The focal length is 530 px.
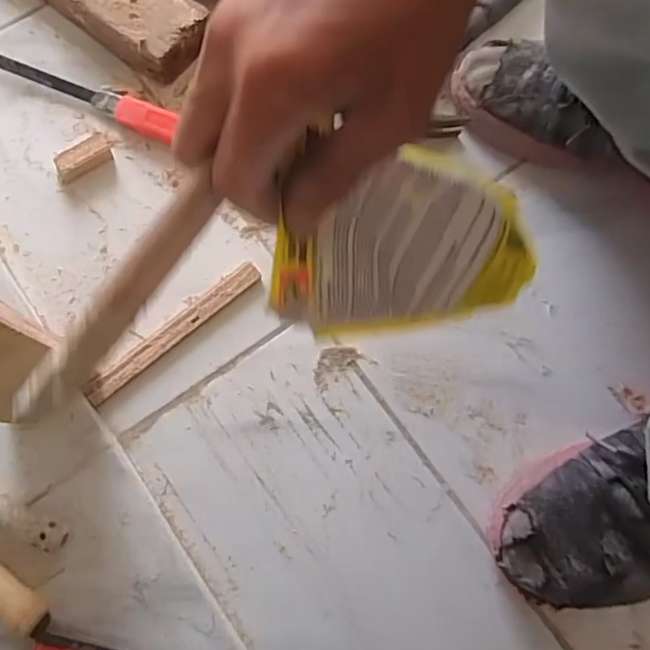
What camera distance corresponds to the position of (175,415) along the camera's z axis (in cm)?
42.8

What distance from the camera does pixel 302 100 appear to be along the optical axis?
0.565 feet

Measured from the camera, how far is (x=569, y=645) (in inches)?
18.29

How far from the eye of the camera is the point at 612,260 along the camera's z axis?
53.6cm

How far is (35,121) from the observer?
1.493 feet

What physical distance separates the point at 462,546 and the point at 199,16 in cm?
50.9

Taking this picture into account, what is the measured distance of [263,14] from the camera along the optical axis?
16.7 centimetres

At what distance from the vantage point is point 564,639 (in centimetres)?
46.3

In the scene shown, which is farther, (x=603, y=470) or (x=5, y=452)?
(x=603, y=470)

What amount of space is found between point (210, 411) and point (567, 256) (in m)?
0.35

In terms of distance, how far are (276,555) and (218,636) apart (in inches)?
2.80

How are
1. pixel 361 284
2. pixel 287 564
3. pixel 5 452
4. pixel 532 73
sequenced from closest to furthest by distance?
1. pixel 361 284
2. pixel 5 452
3. pixel 287 564
4. pixel 532 73

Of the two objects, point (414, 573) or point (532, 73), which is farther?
point (532, 73)

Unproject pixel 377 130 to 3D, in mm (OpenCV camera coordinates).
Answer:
(16, -70, 195)

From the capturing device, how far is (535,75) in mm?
504

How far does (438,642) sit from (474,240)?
315mm

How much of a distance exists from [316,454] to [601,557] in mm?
209

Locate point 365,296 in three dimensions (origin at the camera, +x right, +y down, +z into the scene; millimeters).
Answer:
(17, -15, 280)

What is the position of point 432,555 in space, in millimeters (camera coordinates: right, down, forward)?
(77, 180, 448)

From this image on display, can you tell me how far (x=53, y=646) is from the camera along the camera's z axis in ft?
1.16

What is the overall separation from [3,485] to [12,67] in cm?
38.3

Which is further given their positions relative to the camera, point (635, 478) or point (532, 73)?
point (532, 73)

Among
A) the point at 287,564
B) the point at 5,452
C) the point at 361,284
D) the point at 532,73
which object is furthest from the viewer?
the point at 532,73
